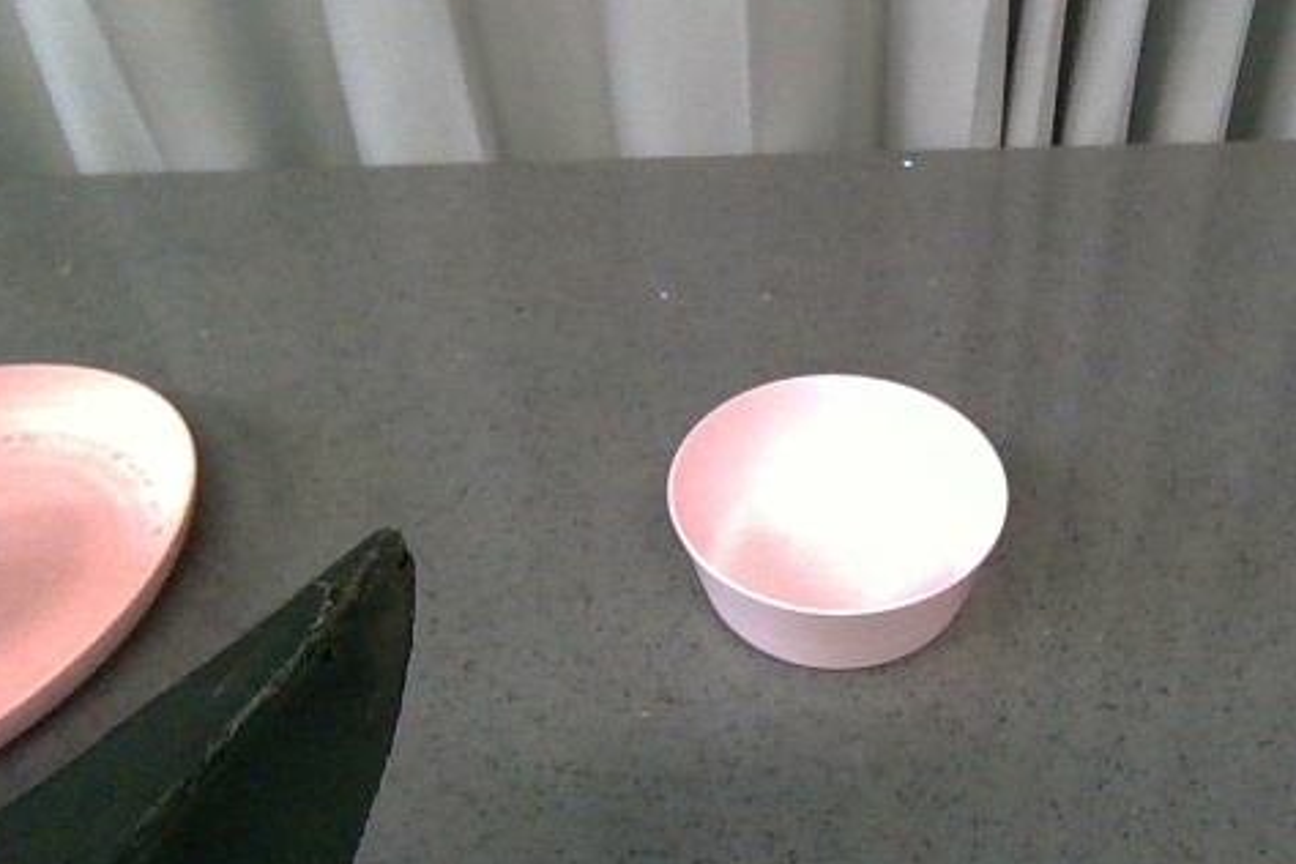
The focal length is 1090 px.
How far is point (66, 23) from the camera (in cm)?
65.4
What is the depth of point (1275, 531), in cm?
42.2
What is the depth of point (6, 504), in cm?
43.5
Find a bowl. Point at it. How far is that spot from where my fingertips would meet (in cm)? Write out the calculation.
Where the fingertips would meet: at (860, 561), depth ~ 10.0 cm
Bowl: at (835, 518), depth ~ 43.0 cm
Forward = object depth - fingertip depth = 43.0 - 10.0 = 33.0 cm
Right of the fingertips ~ 1.6 cm
Down from the fingertips ~ 5.7 cm
Total distance = sqrt(forward**2 + right**2 + down**2) = sqrt(33.0**2 + 1.6**2 + 5.7**2) = 33.5 cm
